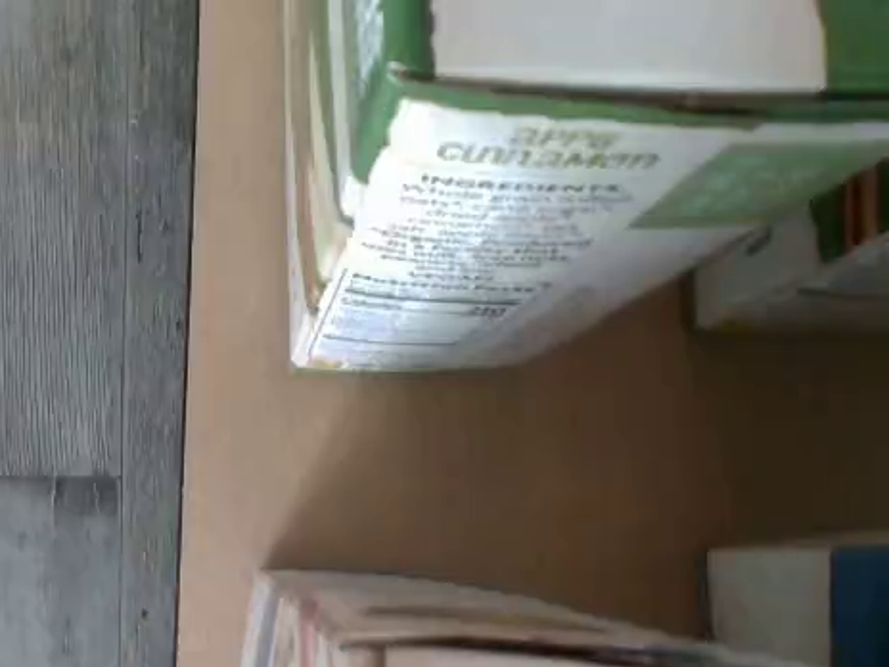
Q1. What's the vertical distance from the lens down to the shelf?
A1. It's 32.1 cm up.

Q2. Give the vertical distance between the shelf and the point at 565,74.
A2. It's 20.3 cm up.

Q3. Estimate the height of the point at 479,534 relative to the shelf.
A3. Its height is 0.0 cm.

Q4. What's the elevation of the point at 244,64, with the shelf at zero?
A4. It's 0.0 cm up.

